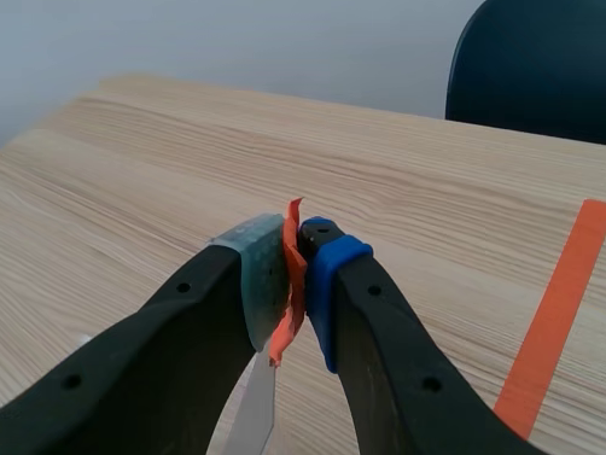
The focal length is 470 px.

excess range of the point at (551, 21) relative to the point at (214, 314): 318mm
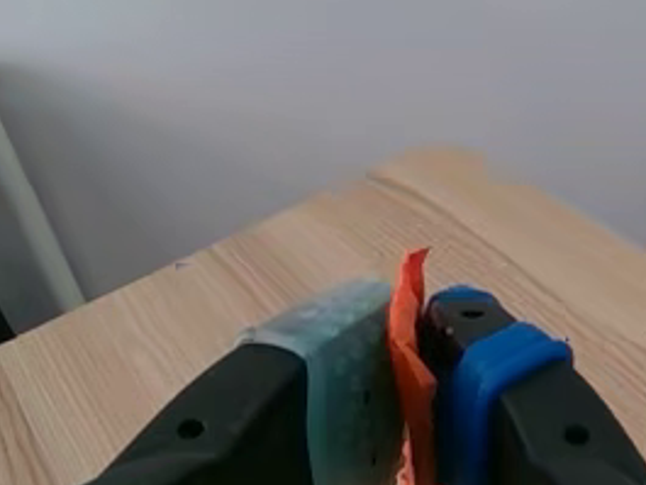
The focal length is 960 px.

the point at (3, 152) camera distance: 1287mm
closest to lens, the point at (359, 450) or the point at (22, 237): The point at (359, 450)
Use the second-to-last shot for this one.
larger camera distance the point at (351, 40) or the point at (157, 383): The point at (351, 40)
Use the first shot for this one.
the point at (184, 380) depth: 84mm
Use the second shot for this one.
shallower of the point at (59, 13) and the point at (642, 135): The point at (642, 135)
